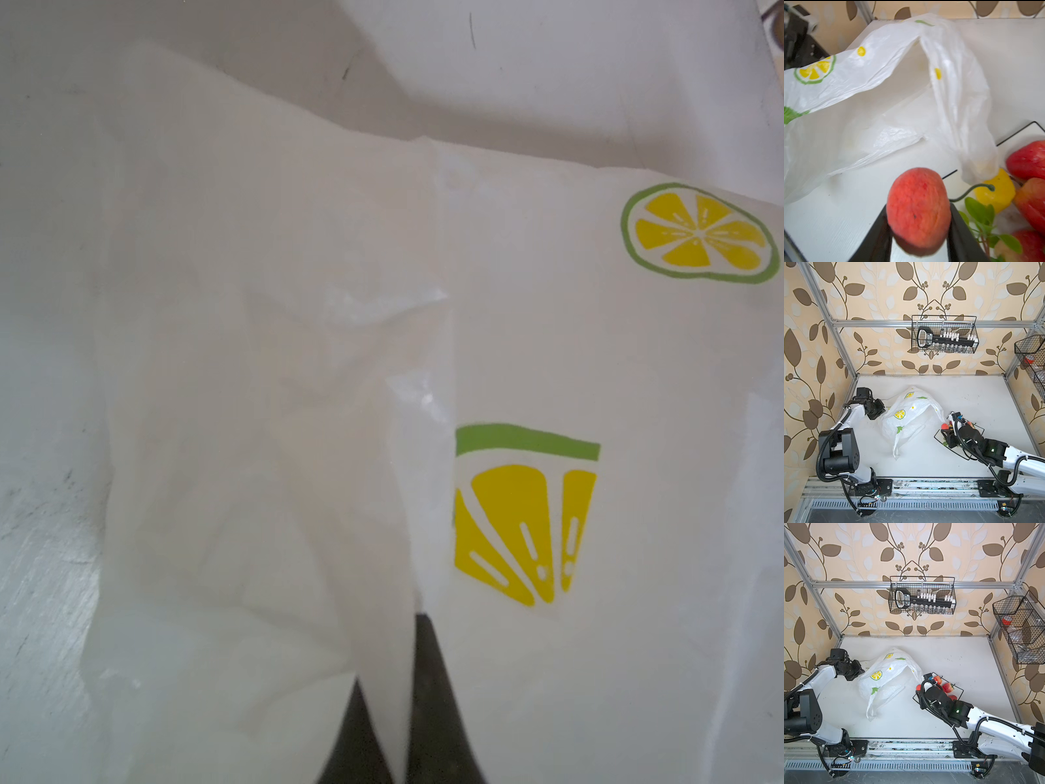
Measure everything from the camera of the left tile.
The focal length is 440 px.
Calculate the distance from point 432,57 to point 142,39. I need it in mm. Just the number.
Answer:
106
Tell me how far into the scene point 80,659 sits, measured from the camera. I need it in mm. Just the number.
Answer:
155
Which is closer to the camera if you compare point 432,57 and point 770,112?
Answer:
point 432,57
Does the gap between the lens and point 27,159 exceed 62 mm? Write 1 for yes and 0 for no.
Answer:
1
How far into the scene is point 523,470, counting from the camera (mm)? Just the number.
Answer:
140
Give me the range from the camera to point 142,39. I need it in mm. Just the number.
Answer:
131
